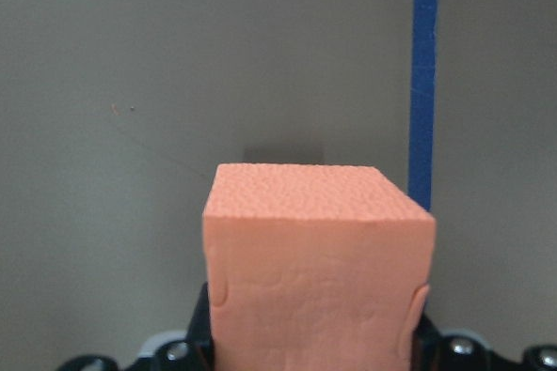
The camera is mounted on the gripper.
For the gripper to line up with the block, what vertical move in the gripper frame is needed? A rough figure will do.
3 centimeters up.

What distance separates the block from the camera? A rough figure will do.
Approx. 11 centimeters.

